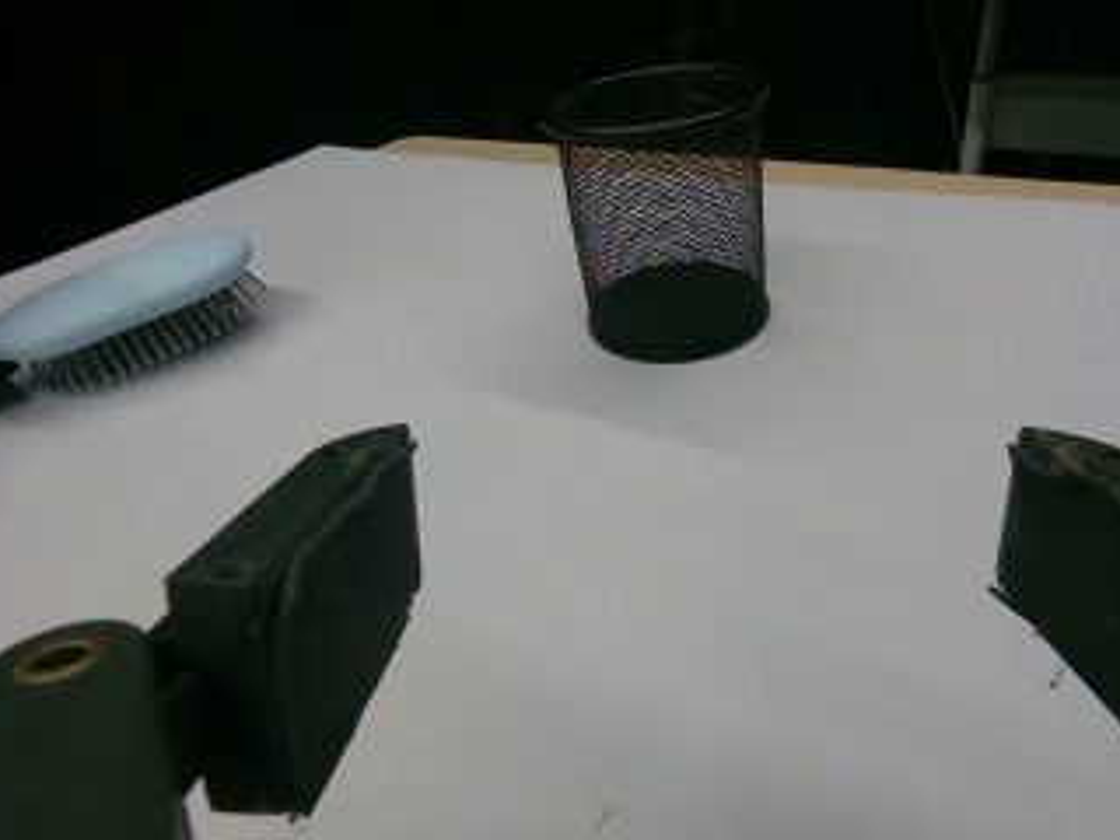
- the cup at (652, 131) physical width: 2.9 in
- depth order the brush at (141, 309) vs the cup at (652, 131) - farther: the brush
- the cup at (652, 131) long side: 5.1 in
